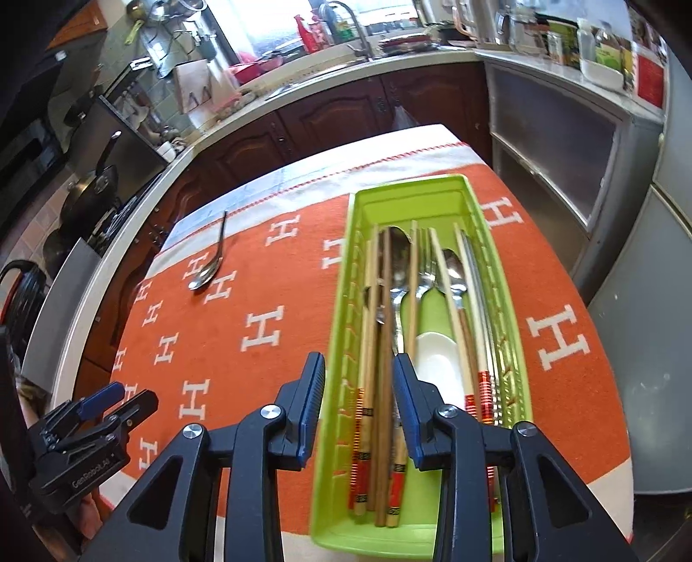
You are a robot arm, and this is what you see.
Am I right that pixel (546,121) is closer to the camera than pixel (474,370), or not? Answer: no
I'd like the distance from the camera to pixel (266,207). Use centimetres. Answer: about 39.4cm
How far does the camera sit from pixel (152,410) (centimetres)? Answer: about 14.5cm
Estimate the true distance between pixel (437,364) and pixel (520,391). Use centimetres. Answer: about 6.5cm
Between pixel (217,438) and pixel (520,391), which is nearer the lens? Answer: pixel (217,438)
